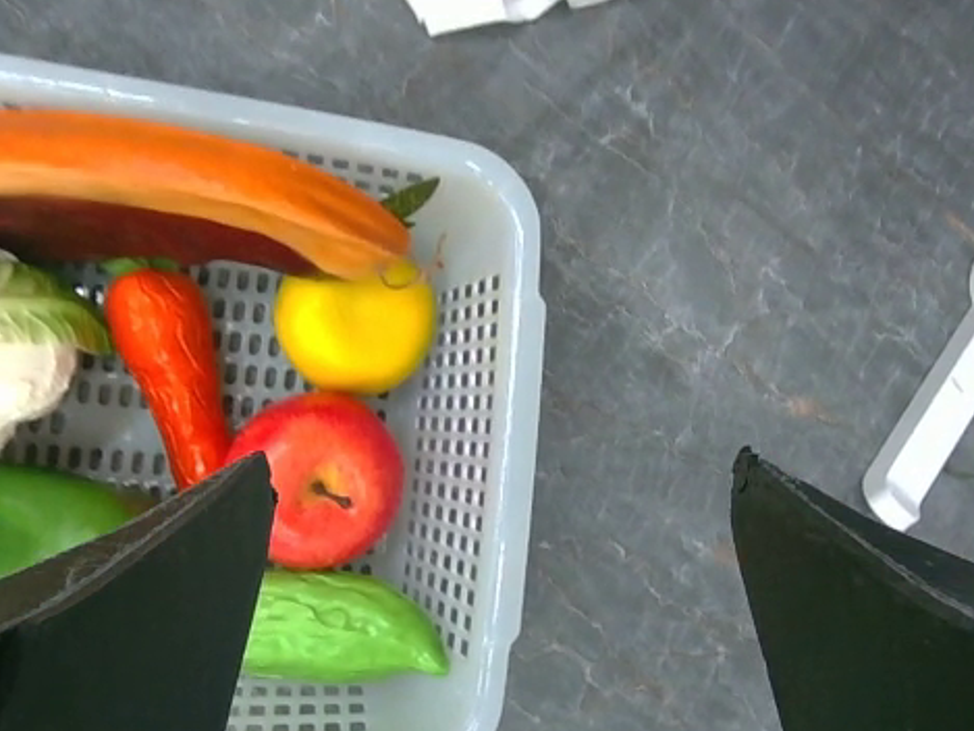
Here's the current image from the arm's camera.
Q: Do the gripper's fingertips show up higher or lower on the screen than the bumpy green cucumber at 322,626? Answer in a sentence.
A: The gripper's fingertips are higher in the picture.
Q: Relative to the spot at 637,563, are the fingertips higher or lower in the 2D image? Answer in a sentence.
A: In the 2D image, the fingertips appear higher than the spot at 637,563.
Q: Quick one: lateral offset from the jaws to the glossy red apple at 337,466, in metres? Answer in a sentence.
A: Taken left-right from the claw, the glossy red apple at 337,466 is located 0.071 m left.
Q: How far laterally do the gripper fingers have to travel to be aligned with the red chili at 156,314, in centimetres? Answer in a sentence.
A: The left/right gap between the gripper fingers and the red chili at 156,314 measures 15.4 cm left.
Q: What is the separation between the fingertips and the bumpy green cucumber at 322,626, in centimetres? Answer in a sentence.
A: Distance from the claw tips to the bumpy green cucumber at 322,626 is estimated at 22.2 cm.
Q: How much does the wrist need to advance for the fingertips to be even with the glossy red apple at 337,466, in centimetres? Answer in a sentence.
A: The fingertips would draw even with the glossy red apple at 337,466 after a forward move of 11.2 cm.
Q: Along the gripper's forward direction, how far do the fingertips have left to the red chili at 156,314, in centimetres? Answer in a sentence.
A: Along the tool axis, the red chili at 156,314 sits beyond the tool tip by 17.1 cm.
